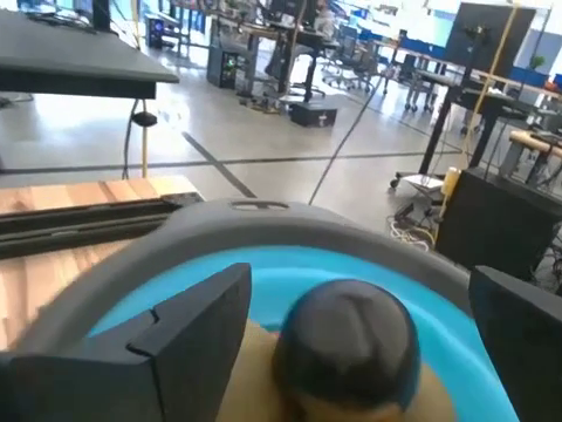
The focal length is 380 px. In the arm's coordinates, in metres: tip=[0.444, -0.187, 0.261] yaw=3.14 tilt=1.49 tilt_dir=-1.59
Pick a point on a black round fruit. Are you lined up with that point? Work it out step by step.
Black round fruit: at (345, 328)
Where the gripper would land if lowered straight down: (342, 357)
Gap right in the image ≈ 0.000 m
Gap up in the image ≈ 0.009 m
Image right, in the arm's axes = (cos(yaw), sin(yaw)) = (cos(3.14), sin(3.14)) = (-1.000, 0.002)
Image up, in the arm's axes = (-sin(yaw), cos(yaw)) = (-0.002, -1.000)
Move = gap right × image right + gap up × image up = 0.000 × (-1.000, 0.002) + 0.009 × (-0.002, -1.000) = (0.000, -0.009) m
New position = tip + move = (0.444, -0.187) + (0.000, -0.009) = (0.444, -0.196) m
Length of the move = √(0.000² + (-0.009)²) = 0.009 m
Lined up (within 0.02 m)? 0.009 < 0.02, so yes
